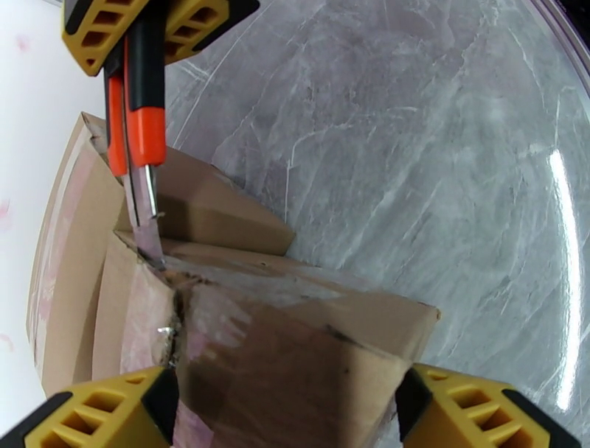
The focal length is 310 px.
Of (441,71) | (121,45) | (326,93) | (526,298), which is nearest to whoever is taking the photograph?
(121,45)

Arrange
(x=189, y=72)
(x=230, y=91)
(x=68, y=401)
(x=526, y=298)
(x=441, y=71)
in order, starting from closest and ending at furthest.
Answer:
1. (x=68, y=401)
2. (x=526, y=298)
3. (x=441, y=71)
4. (x=230, y=91)
5. (x=189, y=72)

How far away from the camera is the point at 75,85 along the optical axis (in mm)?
445

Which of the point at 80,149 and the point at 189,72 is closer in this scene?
the point at 80,149

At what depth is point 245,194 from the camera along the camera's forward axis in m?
0.280

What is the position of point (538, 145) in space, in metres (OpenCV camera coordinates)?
(0.191, -0.065, 0.166)

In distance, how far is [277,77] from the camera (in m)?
0.309

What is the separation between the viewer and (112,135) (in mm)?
101

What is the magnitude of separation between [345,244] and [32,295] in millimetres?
288

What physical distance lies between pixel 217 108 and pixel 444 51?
0.266 meters

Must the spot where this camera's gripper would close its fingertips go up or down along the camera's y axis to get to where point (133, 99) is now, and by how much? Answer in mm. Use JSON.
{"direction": "up", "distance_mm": 92}

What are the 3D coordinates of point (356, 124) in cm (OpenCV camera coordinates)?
(5.9, -9.1, 25.2)

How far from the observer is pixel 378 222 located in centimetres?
23.1

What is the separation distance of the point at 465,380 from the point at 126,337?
0.418ft

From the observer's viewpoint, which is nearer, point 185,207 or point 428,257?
point 185,207

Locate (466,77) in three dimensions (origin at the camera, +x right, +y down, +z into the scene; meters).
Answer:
(0.151, -0.129, 0.202)

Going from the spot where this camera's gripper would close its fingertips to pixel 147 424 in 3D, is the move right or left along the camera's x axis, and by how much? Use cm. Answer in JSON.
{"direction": "left", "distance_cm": 4.1}

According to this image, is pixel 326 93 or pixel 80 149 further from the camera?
pixel 326 93

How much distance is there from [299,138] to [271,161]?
0.115 ft

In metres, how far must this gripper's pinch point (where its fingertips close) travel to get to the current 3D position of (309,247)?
0.172

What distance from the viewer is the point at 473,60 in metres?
0.198

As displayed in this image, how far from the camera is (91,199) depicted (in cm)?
14.2

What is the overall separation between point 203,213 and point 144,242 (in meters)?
0.080

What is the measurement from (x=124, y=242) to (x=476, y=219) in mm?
217

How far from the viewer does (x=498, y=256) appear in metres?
0.178

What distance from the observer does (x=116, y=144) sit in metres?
0.102

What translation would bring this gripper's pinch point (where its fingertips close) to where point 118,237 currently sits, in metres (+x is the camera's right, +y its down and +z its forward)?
(-0.078, -0.045, 0.032)
